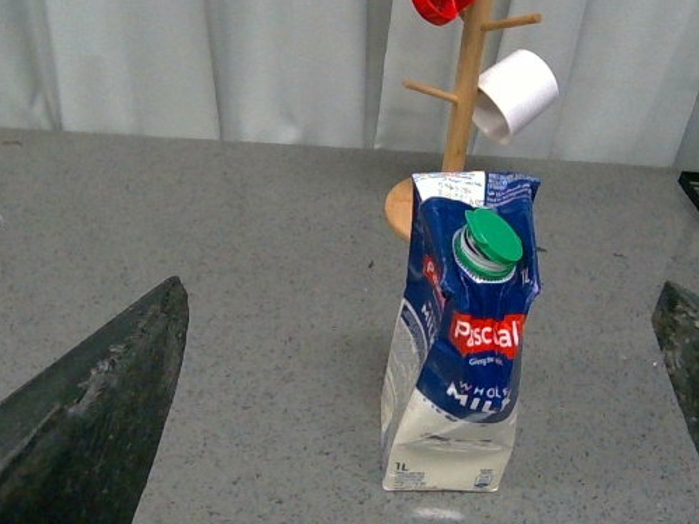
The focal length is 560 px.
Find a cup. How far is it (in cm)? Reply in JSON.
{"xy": [516, 88], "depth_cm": 51.5}
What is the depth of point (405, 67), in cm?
64.6
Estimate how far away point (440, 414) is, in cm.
28.3
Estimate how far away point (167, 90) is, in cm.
68.1
